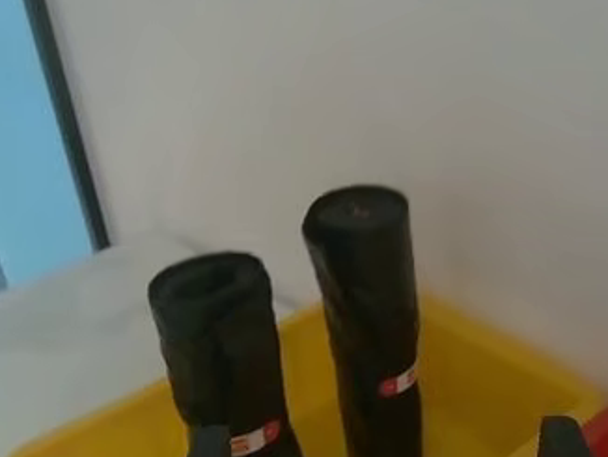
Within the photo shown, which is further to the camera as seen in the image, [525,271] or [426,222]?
[426,222]

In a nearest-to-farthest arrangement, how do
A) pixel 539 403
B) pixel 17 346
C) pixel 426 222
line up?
1. pixel 539 403
2. pixel 426 222
3. pixel 17 346

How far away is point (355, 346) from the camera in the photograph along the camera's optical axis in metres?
0.342

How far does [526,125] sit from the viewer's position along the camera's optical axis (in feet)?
1.111

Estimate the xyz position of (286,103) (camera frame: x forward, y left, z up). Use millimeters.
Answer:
(490, 11, 81)

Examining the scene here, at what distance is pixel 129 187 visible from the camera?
763mm

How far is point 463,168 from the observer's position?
37.9 centimetres

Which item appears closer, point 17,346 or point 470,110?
point 470,110

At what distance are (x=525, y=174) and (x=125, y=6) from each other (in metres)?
0.409

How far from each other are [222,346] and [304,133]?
234 millimetres

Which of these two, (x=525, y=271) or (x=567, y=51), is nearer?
(x=567, y=51)

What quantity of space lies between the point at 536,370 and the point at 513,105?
0.425ft

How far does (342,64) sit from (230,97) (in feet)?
0.447

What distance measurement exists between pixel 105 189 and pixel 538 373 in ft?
1.949

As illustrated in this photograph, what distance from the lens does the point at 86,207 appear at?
0.857 m

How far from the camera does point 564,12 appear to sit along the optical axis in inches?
12.04

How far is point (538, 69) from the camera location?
32.4 cm

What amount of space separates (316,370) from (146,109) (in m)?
0.332

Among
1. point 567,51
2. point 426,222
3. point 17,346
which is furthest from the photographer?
point 17,346

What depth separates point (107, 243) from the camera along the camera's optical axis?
2.875ft

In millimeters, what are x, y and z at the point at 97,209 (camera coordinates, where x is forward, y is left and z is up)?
(859, 234, 20)

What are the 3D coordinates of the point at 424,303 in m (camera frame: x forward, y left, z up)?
(0.421, -0.070, -0.043)

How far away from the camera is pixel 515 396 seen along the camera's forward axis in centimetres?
36.2
